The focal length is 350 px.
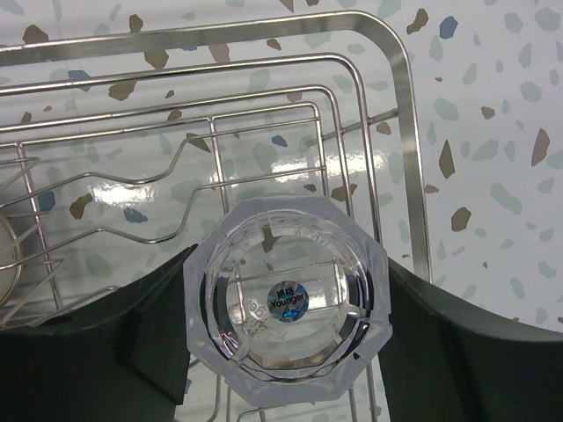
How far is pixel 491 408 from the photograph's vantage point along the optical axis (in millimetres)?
63

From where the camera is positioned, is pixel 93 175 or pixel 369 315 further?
pixel 93 175

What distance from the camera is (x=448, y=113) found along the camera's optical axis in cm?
24.5

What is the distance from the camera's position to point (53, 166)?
220mm

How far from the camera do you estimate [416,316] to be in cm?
9.1

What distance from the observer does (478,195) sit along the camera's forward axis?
25.5 cm

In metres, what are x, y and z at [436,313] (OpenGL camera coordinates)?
(0.035, -0.023, -0.081)

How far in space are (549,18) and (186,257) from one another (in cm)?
29.7

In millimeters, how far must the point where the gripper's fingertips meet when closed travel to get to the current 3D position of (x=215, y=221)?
100

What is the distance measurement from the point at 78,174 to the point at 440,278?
0.264m

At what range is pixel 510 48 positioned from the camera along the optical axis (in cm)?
24.4

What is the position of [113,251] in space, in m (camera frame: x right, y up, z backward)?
(-0.118, -0.023, -0.231)

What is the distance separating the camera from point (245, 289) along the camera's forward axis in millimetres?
116

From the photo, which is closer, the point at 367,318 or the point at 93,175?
the point at 367,318

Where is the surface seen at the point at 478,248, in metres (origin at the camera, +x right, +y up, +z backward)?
(0.143, -0.024, -0.260)

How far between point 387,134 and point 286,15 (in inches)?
4.10

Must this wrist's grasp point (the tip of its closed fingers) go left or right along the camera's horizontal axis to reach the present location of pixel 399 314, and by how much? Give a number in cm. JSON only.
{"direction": "right", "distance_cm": 3.5}

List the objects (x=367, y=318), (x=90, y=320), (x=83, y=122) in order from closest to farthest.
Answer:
(x=90, y=320) → (x=367, y=318) → (x=83, y=122)

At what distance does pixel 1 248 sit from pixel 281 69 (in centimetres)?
20.8

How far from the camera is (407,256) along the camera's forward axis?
255mm

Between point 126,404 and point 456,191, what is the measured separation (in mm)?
244

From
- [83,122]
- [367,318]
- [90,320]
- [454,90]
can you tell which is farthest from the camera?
[454,90]

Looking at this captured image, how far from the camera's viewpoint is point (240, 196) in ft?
0.774

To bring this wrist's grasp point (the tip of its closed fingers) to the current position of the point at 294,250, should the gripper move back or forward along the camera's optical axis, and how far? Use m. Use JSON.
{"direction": "back", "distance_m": 0.033}

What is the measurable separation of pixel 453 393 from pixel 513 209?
0.773 ft

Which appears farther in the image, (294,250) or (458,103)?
(458,103)

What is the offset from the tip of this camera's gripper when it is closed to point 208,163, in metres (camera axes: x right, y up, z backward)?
(-0.052, 0.053, -0.081)
